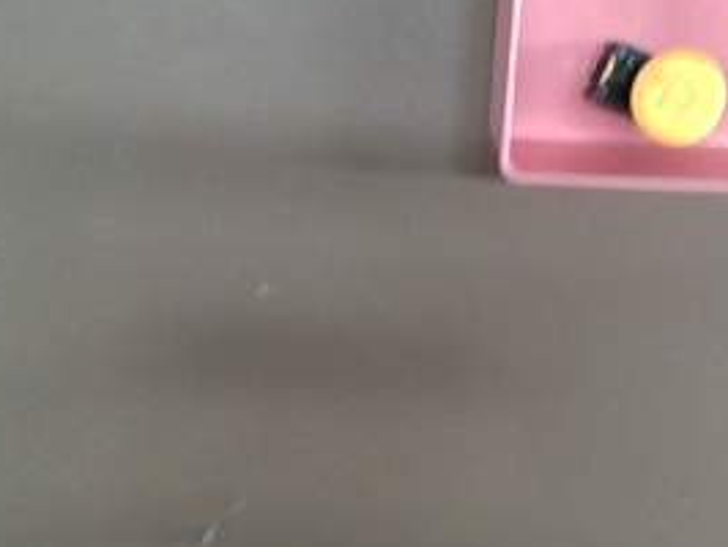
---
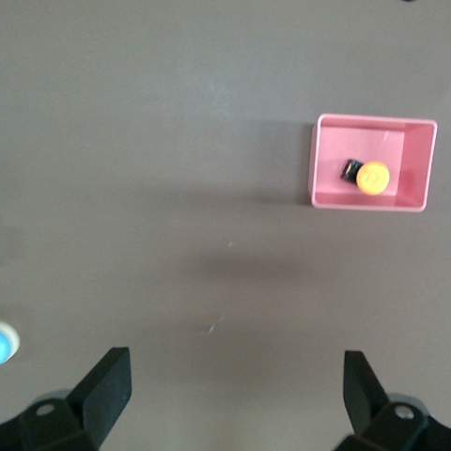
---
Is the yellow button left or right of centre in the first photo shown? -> right
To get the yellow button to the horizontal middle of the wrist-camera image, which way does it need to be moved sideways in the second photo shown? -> left
